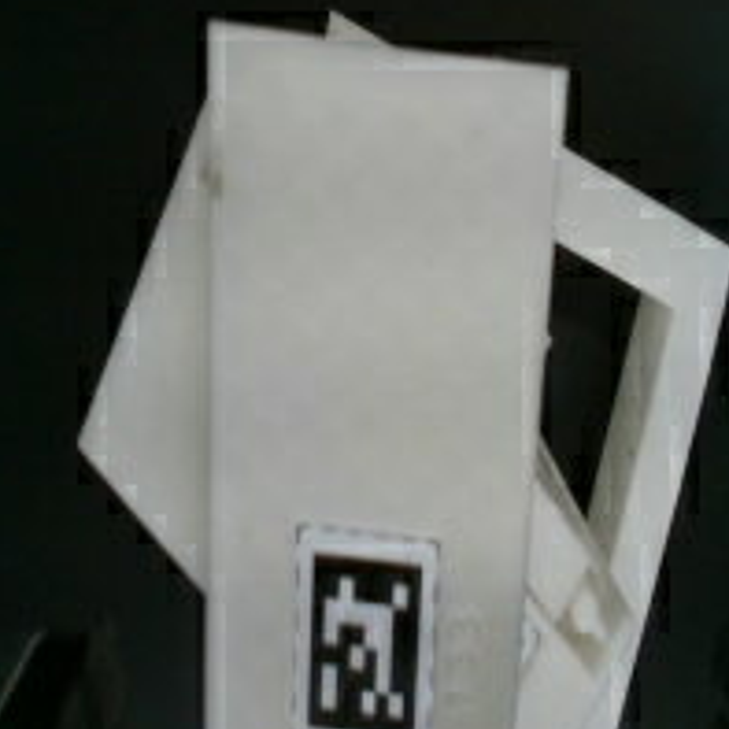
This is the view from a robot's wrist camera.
The range from the camera to the cabinet at 349,360 is 0.100 meters.
Measured from the camera, point 227,593 is 0.106 meters away.
In the real scene, the cabinet at 349,360 and point 135,297 are separated by 0.058 meters, point to point.
The distance between the lens and point 142,397 is 0.133 meters.
The depth of point 619,194 is 0.233 meters.
Of point 234,334 and point 135,297, the more remote from the camera is point 135,297.
The distance separating point 142,397 and point 623,667 is roughly 0.221 meters.
Point 619,194 lies at a distance from point 593,316 of about 0.043 meters.
